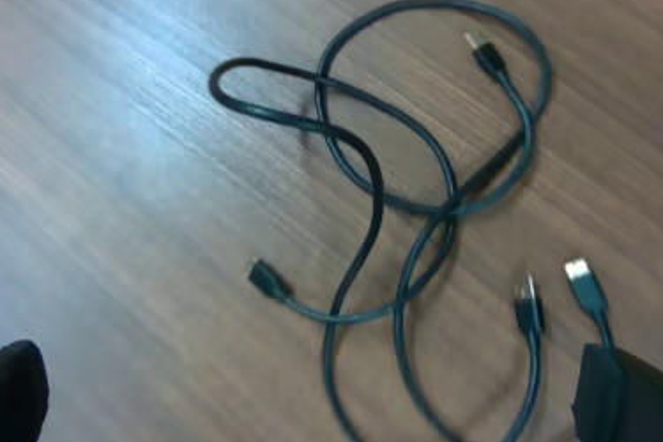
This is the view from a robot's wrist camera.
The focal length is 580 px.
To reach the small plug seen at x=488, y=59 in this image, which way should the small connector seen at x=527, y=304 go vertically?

Up.

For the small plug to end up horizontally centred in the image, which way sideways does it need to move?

Left.

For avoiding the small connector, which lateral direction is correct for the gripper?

Left.

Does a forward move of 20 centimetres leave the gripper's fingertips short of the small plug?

Yes.

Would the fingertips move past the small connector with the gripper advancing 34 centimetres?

Yes.

